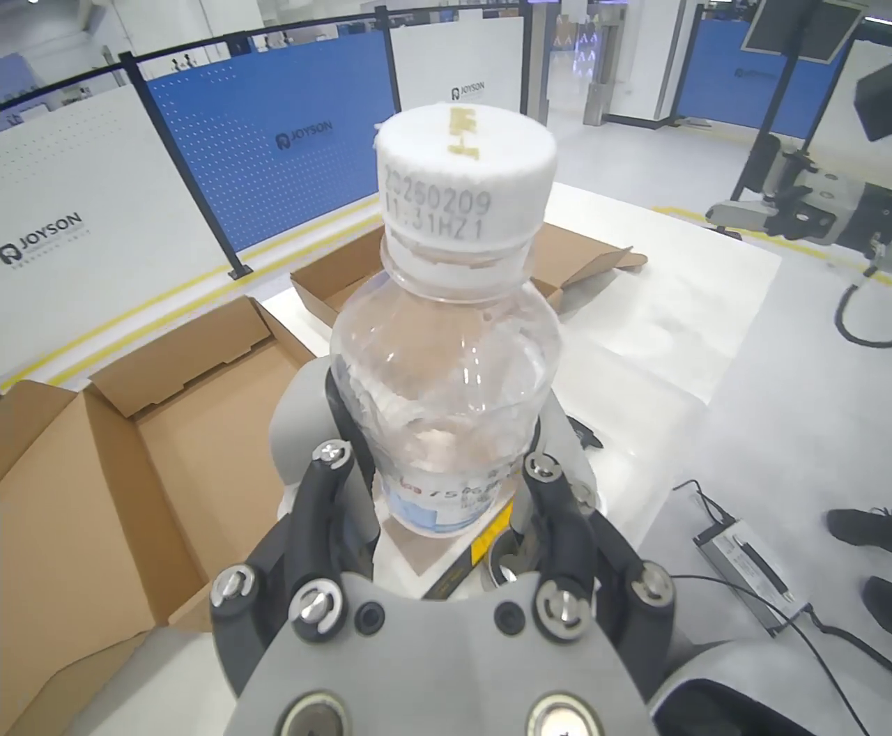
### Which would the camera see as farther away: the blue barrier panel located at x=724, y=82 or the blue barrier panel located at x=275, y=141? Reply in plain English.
I'd go with the blue barrier panel located at x=724, y=82.

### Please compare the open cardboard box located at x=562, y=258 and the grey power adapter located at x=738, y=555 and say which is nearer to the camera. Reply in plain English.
The open cardboard box, by the look of it.

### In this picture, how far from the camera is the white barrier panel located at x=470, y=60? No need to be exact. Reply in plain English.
That's 242 cm.

